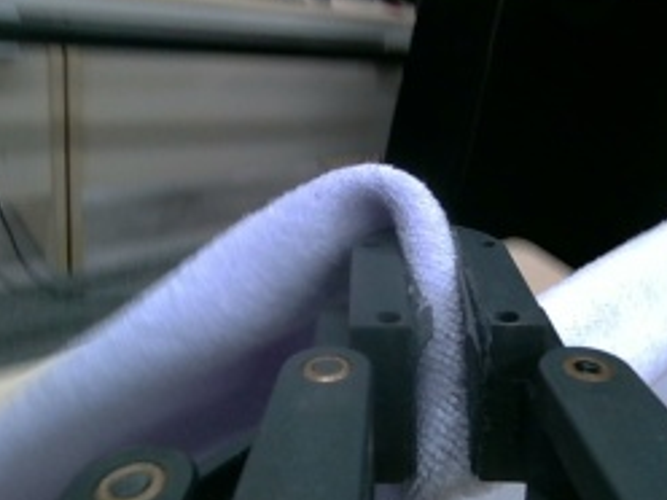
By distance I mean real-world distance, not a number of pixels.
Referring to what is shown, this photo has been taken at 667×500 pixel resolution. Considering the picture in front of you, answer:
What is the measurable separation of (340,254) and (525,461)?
5.4cm

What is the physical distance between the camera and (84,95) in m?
1.335

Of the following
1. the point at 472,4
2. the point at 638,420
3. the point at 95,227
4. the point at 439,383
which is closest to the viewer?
the point at 638,420

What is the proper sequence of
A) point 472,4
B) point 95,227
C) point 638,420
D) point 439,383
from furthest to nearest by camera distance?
point 95,227
point 472,4
point 439,383
point 638,420

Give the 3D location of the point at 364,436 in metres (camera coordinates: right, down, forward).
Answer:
(0.003, 0.019, 0.060)

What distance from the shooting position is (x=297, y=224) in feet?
0.382

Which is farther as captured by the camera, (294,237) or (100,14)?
(100,14)

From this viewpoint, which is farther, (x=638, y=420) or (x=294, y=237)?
(x=294, y=237)

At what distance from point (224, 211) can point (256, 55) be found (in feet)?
1.820

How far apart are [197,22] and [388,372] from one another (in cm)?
141.6

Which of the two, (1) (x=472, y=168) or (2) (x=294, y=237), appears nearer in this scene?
(2) (x=294, y=237)

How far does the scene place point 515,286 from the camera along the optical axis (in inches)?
3.45

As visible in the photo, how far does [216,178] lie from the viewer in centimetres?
170.6

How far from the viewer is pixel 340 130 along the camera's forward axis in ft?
6.310

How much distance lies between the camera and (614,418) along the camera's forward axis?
0.061 meters

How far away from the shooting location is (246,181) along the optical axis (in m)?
1.787

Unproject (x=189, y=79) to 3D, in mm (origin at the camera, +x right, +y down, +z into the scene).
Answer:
(-358, -429, 1479)

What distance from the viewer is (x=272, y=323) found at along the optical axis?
117 millimetres

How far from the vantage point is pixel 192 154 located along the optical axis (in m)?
1.607

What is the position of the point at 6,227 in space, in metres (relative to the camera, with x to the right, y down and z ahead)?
(-0.791, -0.056, 1.461)

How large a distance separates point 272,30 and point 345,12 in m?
0.222

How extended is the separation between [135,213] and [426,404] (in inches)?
65.55

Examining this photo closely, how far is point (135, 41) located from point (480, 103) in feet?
2.473
